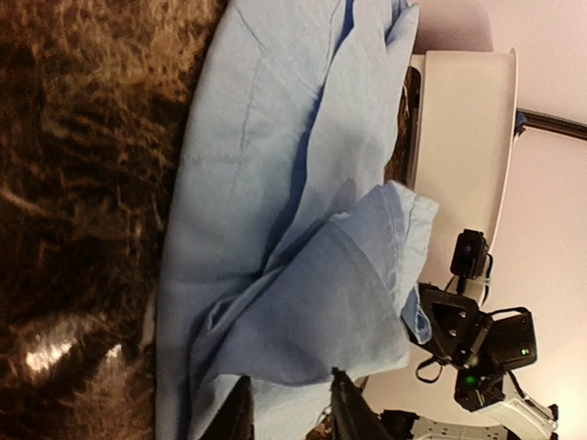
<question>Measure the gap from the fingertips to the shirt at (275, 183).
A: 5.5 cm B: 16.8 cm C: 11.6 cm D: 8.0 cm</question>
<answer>D</answer>
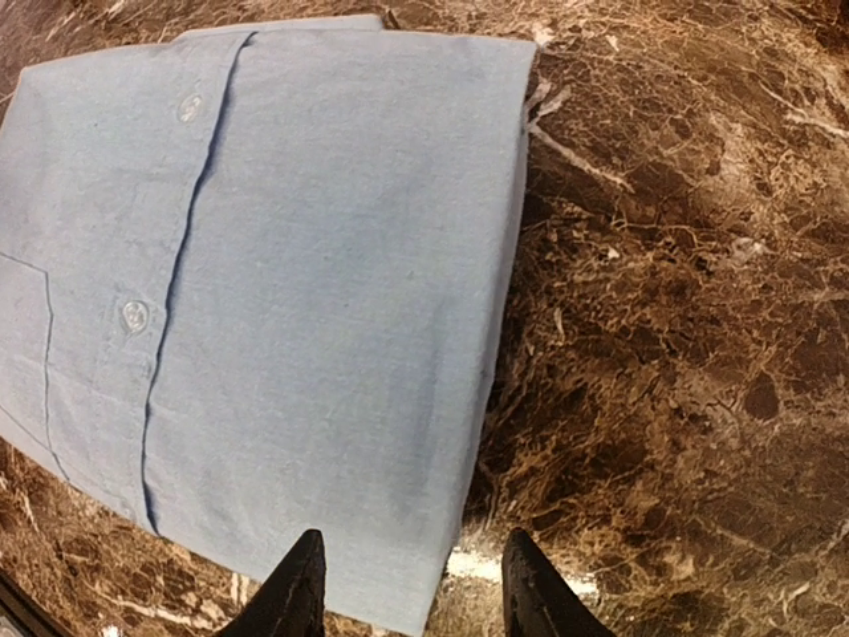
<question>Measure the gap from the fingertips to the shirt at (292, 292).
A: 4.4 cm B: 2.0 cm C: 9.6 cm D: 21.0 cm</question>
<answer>C</answer>
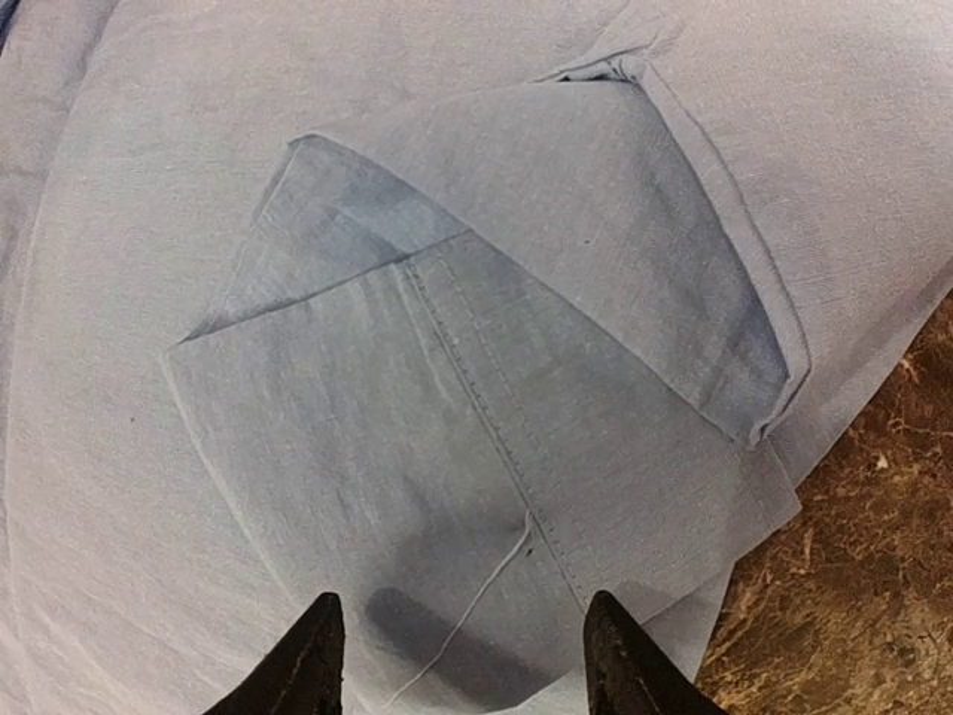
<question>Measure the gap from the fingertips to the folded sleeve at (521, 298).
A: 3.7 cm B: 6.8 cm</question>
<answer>B</answer>
